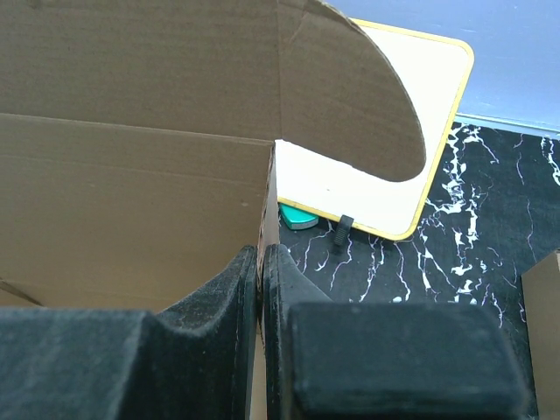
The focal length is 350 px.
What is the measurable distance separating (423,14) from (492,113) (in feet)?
0.571

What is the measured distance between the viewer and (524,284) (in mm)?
342

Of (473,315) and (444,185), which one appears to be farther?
(444,185)

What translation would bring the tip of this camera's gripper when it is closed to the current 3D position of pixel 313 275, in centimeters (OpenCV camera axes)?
(4.3, 4.8, 21.1)

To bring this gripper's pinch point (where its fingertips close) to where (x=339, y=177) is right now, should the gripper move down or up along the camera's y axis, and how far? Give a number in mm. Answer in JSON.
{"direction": "up", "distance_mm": 55}

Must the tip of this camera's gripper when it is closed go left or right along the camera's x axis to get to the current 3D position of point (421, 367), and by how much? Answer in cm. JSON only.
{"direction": "right", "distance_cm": 2.0}

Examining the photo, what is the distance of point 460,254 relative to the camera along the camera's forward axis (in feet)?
1.207

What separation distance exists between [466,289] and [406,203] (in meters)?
0.106

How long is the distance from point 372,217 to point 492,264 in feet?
0.452

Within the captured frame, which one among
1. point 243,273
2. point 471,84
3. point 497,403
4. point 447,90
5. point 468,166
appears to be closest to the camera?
point 497,403

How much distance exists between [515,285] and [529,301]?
22 mm

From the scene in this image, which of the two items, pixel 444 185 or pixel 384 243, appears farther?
pixel 444 185

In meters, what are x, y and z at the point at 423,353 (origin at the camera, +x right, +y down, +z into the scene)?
(0.013, 0.013, 0.031)

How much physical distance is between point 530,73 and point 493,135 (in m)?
0.084

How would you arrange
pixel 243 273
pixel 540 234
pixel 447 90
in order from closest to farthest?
1. pixel 243 273
2. pixel 447 90
3. pixel 540 234

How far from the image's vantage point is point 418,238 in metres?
0.380

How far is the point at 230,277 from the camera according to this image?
101 mm

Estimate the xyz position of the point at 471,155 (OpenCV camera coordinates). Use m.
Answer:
(0.246, -0.075, 0.442)

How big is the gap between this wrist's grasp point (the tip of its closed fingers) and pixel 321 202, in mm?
227

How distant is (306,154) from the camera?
1.231 ft

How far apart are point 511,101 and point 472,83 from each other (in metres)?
0.060

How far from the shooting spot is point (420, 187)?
346 mm

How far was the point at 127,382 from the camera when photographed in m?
0.034

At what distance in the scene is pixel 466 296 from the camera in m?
0.343

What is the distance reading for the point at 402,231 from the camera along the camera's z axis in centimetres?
34.9

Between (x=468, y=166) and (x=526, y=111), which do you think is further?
(x=526, y=111)

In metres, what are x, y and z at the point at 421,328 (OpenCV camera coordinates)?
(0.013, 0.011, 0.032)
